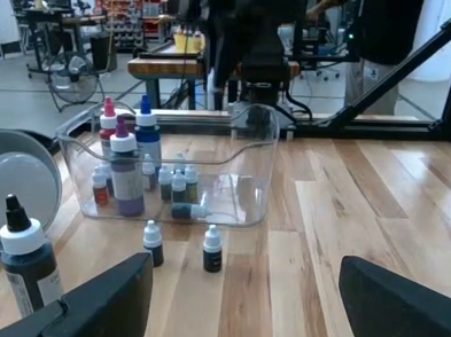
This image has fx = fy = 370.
Operator: lateral offset of the tiny bottle at x=152, y=233 from the gripper fingers? Measure in m.
Robot: 0.077 meters left.
Operator: Ignoring left-right and up-down, how far ahead of the fingers along the gripper's pointing direction is the tiny bottle at x=152, y=233? Measure in m.
Robot: 0.235 meters.
